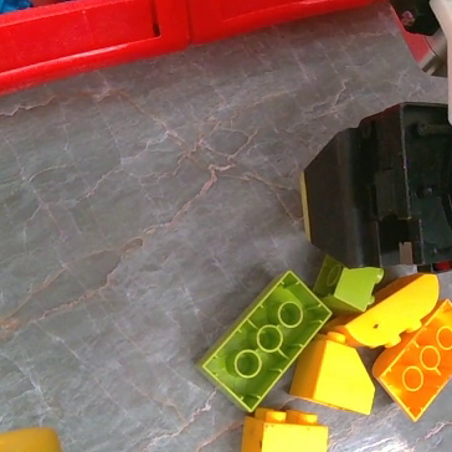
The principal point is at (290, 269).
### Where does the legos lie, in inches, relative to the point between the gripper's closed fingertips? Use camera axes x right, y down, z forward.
(-0.5, 0.0, 5.9)

